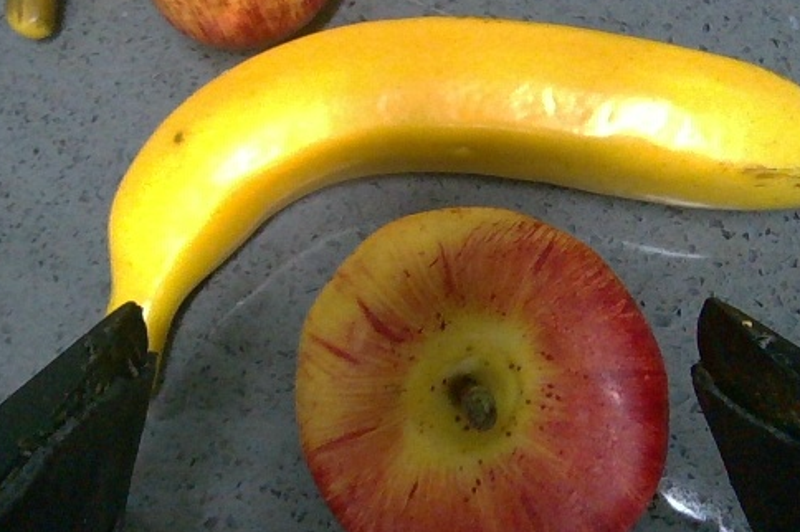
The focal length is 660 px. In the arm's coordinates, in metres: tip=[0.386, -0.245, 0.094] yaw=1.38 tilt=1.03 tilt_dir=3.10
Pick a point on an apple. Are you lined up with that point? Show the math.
Apple: at (485, 405)
Spot straight below the gripper: (416, 326)
Error right in the picture ≈ 0.011 m
Error up in the picture ≈ -0.012 m
Picture right, in the arm's axes = (cos(yaw), sin(yaw)) = (cos(1.38), sin(1.38)) = (0.190, 0.982)
Picture up, in the arm's axes = (-sin(yaw), cos(yaw)) = (-0.982, 0.190)
Move = error right * picture right + error up * picture up = 0.011 * (0.190, 0.982) + (-0.012) * (-0.982, 0.190) = (0.014, 0.009) m
New position = tip + move = (0.386, -0.245) + (0.014, 0.009) = (0.400, -0.236) m
Length of the move = sqrt(0.014^2 + 0.009^2) = 0.017 m
Lined up (within 0.02 m)? 0.017 < 0.02, so yes
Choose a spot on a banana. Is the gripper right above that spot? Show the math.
Banana: at (594, 111)
Spot straight below the gripper: (416, 326)
Error right in the picture ≈ 0.039 m
Error up in the picture ≈ 0.054 m
Picture right, in the arm's axes = (cos(yaw), sin(yaw)) = (cos(1.38), sin(1.38)) = (0.190, 0.982)
Picture up, in the arm's axes = (-sin(yaw), cos(yaw)) = (-0.982, 0.190)
Move = error right * picture right + error up * picture up = 0.039 * (0.190, 0.982) + 0.054 * (-0.982, 0.190) = (-0.046, 0.049) m
New position = tip + move = (0.386, -0.245) + (-0.046, 0.049) = (0.340, -0.196) m
Length of the move = sqrt((-0.046)^2 + 0.049^2) = 0.067 m
Lined up (within 0.02 m)? 0.067 >= 0.02, so no
